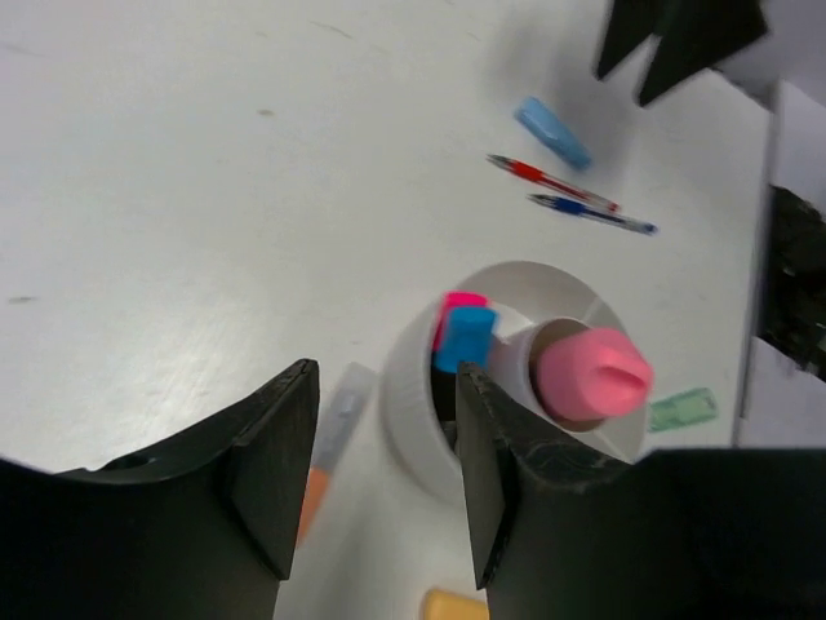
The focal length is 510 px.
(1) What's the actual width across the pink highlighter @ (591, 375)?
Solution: roughly 53 mm
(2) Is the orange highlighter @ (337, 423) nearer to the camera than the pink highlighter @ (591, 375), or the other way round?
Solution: the pink highlighter
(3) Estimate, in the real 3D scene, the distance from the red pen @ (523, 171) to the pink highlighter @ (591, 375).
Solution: roughly 269 mm
